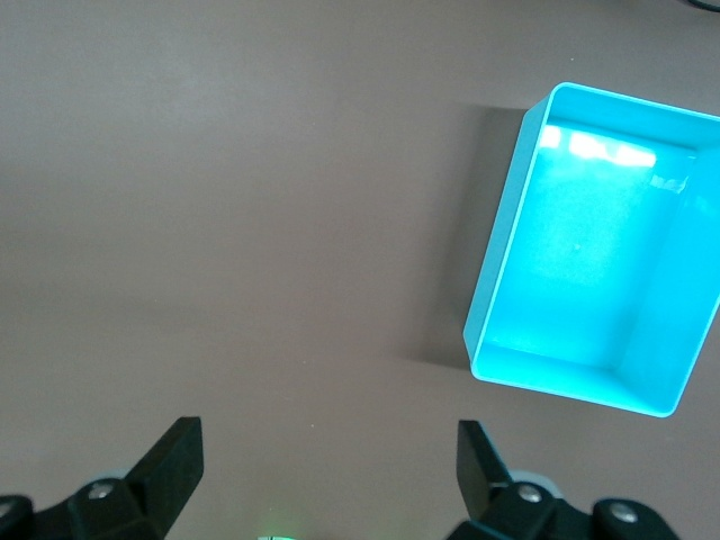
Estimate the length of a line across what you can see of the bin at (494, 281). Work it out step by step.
Actual size ≈ 31.6 cm
Edges: (573, 397), (641, 100)
Size in the image = √((641 − 573)² + (397 − 100)²) = 305 px
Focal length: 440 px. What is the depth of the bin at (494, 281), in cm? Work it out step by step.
Distance = focal length × actual size / size in the image = 440 × 31.6 / 305 = 45.6 cm
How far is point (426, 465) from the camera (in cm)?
62.6
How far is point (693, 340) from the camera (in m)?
0.461
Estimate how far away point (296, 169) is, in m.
0.540
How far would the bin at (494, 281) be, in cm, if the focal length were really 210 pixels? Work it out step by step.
Distance = focal length × actual size / size in the image = 210 × 31.6 / 305 = 21.8 cm
